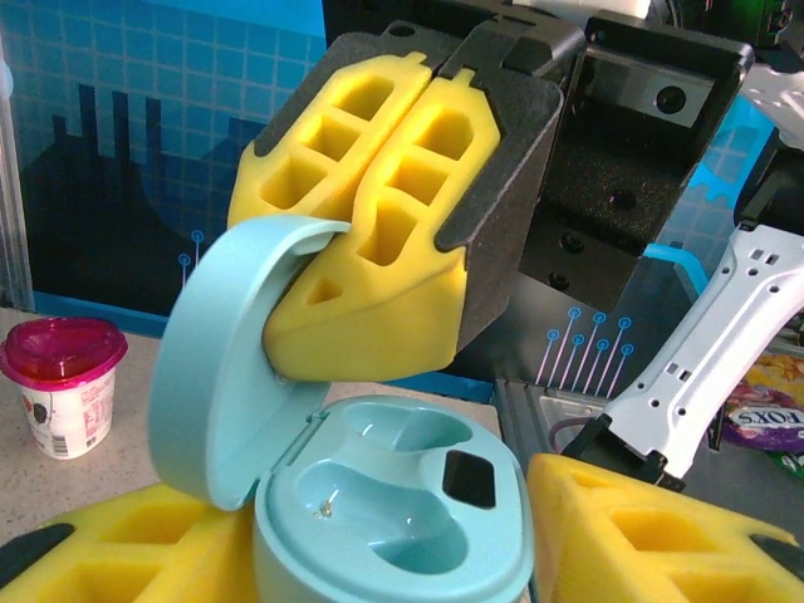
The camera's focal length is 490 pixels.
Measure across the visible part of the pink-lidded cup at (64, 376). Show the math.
Physical size: about 13.1 cm
Edges: (64, 318), (64, 460)
Size in the image = 460 - 318 = 142 px
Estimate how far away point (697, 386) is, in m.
0.352
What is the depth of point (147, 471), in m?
0.456
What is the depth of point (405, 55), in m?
0.101
